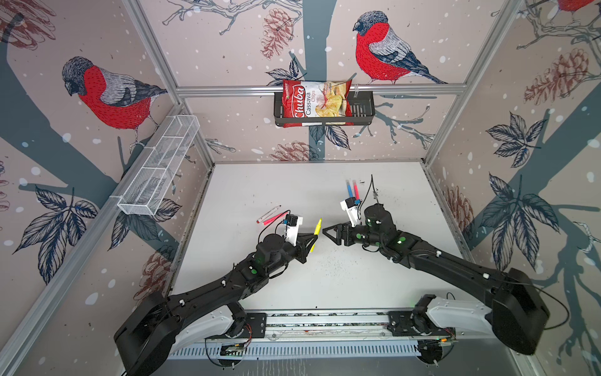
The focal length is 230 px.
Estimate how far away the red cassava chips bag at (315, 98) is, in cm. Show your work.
Opposite edges: (283, 98), (347, 98)
Physical span ~ 25.0 cm
Span in the image = 347 - 283 = 64 px
Distance = focal length * physical span / span in the image = 230 * 25.0 / 64 = 89.8 cm
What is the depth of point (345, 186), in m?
1.118
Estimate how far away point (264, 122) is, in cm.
109.9
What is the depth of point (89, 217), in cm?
59.7
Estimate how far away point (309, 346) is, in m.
0.713
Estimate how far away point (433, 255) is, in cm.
53.3
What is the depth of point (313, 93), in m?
0.874
